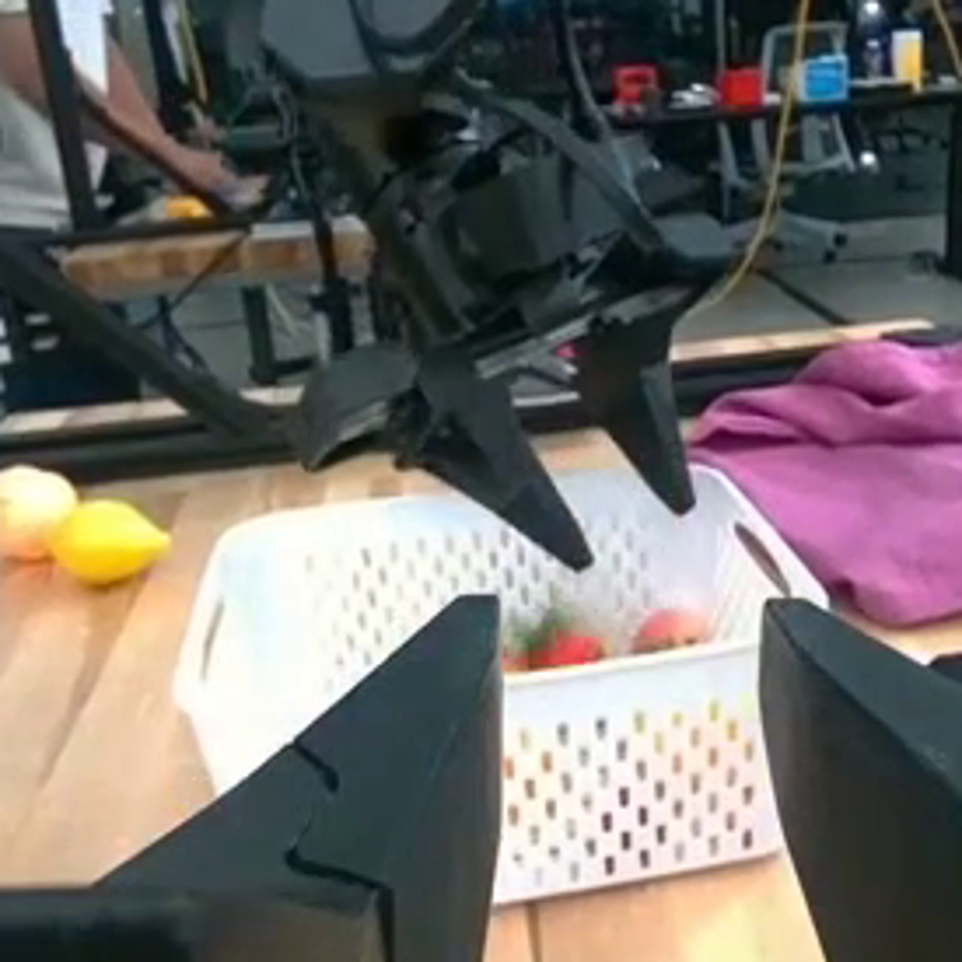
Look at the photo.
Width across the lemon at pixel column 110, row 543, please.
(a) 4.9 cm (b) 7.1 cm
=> (a) 4.9 cm
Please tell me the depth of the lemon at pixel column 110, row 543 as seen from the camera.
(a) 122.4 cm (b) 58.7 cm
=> (b) 58.7 cm
